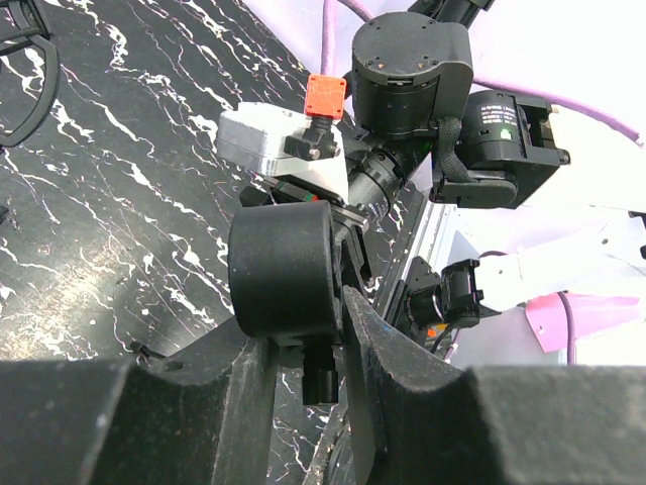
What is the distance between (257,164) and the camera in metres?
0.194

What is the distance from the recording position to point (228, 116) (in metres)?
0.198

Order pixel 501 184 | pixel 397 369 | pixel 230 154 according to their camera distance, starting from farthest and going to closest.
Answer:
pixel 501 184, pixel 230 154, pixel 397 369

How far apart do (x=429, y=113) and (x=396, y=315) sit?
1.407 feet

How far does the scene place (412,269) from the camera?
0.685 meters

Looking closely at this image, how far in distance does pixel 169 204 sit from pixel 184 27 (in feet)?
0.926

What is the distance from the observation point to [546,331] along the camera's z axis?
85.9cm

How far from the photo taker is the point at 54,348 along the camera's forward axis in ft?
1.144

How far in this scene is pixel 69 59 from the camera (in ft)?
1.457

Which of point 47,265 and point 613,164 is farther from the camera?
point 47,265

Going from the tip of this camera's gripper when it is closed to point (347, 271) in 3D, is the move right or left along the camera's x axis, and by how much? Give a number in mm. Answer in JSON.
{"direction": "right", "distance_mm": 22}

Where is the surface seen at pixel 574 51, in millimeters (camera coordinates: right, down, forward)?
(366, -274, 551)

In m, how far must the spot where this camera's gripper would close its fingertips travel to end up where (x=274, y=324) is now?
0.065

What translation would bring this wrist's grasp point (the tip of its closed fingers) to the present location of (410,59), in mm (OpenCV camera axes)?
(55, -123, 73)

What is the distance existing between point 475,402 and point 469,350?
0.748 metres

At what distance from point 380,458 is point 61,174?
0.442 metres

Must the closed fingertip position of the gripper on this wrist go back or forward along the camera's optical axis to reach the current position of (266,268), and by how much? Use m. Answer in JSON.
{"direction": "back", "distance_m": 0.073}

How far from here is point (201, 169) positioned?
50.1 cm

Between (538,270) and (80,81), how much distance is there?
1.892ft

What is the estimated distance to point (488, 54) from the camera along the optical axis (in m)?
0.598

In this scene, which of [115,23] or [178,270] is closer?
[178,270]

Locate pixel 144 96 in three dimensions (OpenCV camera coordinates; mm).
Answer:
(-211, -184, 485)

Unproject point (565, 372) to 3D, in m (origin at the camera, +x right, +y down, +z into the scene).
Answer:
(0.022, 0.011, 0.034)

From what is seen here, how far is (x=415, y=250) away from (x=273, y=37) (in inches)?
17.51

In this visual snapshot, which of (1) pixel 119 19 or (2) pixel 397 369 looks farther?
(1) pixel 119 19

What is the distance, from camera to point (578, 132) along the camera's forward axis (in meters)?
0.286

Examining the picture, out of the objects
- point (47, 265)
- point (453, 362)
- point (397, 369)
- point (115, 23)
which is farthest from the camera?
point (453, 362)
